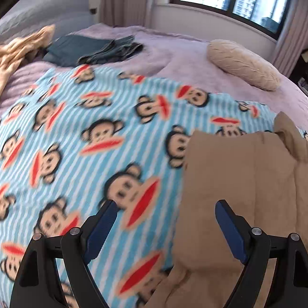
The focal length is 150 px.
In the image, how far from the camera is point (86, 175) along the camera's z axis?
0.620 ft

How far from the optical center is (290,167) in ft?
0.531

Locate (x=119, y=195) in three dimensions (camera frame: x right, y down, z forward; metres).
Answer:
(-0.044, 0.051, 0.177)

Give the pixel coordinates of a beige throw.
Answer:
(0, 61)

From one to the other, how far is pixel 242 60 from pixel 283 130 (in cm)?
34.7

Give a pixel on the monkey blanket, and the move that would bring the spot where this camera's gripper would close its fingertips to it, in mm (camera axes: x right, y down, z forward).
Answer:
(74, 132), offset (-151, -80, 103)

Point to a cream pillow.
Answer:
(242, 63)

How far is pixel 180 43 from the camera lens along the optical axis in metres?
0.682

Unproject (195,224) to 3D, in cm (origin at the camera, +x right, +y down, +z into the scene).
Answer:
(4.2, 7.3, 13.4)

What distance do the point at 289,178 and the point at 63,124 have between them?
1.292ft

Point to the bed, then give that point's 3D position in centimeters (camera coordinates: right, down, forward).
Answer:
(188,59), at (12.7, -38.1, 48.5)

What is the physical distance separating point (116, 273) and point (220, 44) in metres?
0.710

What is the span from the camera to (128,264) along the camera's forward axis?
0.426ft

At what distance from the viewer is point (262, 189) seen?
0.467ft

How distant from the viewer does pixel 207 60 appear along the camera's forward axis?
0.511m

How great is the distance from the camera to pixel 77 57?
440 millimetres

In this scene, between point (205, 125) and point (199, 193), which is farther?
point (205, 125)

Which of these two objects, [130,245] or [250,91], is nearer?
[130,245]

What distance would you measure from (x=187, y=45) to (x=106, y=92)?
667 millimetres

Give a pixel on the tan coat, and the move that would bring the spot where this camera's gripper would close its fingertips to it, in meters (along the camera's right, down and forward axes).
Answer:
(254,189), offset (0.112, 0.001, 0.015)

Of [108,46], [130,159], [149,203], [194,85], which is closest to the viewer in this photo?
[149,203]

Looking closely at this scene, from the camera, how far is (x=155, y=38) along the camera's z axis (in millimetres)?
753
